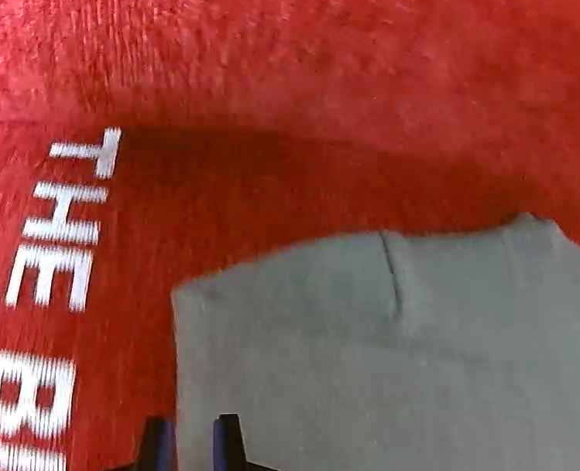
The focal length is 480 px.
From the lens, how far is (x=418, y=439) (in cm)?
21.7

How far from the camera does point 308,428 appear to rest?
0.20 m

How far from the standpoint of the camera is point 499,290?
26.8 centimetres

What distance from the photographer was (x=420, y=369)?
9.23 inches

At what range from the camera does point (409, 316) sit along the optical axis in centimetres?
24.4

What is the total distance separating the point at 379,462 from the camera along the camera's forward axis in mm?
207

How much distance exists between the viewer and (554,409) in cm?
25.6

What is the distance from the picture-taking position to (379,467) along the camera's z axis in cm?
20.5

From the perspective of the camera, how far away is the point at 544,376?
0.862 ft

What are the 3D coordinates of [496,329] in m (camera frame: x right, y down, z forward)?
(0.125, 0.051, 0.263)
